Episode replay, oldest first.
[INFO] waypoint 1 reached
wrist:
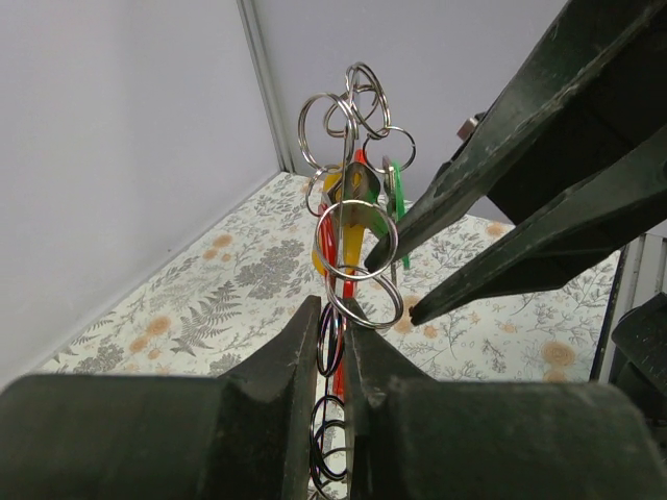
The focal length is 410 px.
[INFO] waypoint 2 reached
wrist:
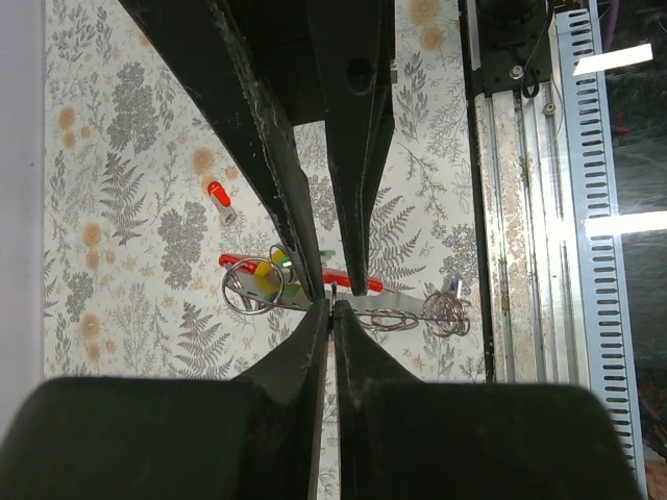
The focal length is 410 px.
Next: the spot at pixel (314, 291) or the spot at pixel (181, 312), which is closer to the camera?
the spot at pixel (314, 291)

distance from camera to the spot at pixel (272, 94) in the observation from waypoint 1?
approximately 89.5 cm

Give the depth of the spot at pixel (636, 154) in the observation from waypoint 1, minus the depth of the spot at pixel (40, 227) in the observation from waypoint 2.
-59.0 cm

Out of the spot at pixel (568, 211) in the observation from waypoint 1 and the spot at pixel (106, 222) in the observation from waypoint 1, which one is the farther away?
the spot at pixel (106, 222) in the observation from waypoint 1

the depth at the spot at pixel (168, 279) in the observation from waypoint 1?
approximately 74.6 cm

